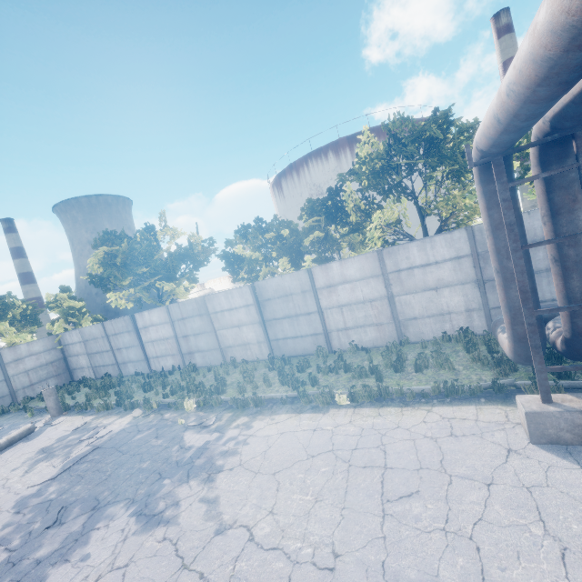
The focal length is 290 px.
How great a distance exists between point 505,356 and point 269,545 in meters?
7.02

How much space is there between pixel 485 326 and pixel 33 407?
74.4 ft

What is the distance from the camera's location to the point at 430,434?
585cm

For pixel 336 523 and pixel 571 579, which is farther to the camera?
pixel 336 523

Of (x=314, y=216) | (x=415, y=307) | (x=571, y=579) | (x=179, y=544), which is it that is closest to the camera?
(x=571, y=579)

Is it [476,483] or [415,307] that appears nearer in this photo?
[476,483]

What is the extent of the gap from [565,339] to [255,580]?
21.1 ft

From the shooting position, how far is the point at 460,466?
4891mm

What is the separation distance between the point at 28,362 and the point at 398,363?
76.7ft

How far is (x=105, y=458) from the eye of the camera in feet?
27.8

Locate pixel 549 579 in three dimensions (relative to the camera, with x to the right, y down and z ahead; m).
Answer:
(2.78, 3.10, 3.12)

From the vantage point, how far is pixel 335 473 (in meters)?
5.49

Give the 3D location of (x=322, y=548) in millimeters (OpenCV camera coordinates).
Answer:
(444, 3651, 4121)

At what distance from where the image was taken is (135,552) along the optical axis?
4918mm

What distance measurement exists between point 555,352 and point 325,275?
7283mm

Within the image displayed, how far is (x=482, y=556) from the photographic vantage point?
351cm

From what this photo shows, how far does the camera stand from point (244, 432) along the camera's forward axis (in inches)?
309

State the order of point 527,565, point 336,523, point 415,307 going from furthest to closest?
point 415,307
point 336,523
point 527,565

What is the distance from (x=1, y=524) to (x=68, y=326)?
1832 cm

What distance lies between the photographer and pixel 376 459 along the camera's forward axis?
5.55 metres

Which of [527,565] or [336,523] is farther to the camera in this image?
[336,523]

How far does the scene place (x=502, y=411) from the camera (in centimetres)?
595

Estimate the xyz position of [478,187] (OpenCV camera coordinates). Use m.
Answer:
(3.43, -1.89, 5.32)
